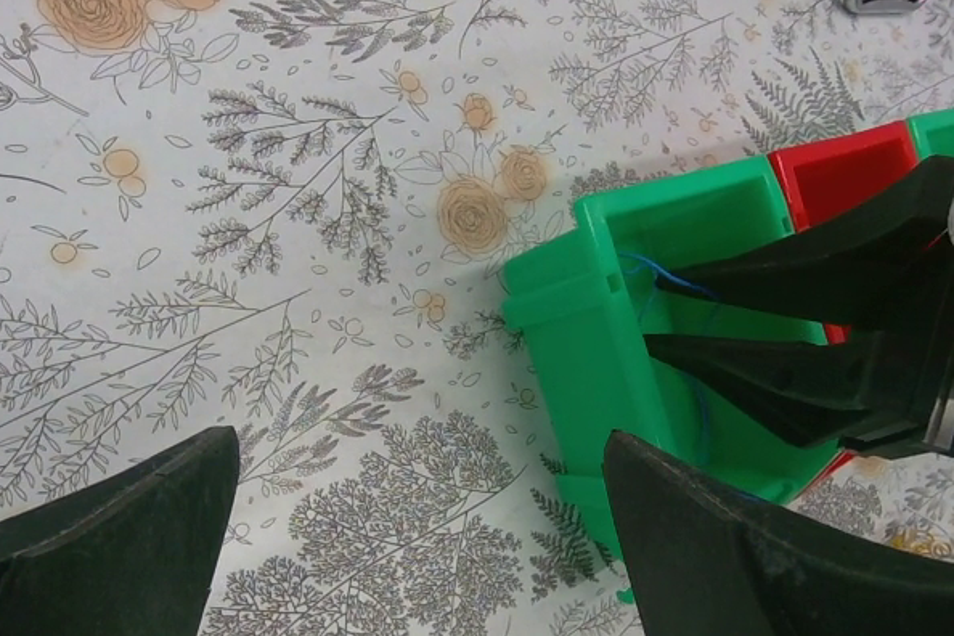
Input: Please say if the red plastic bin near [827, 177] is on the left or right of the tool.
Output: Right
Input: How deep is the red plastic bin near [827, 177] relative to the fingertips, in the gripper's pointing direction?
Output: 0.219 meters
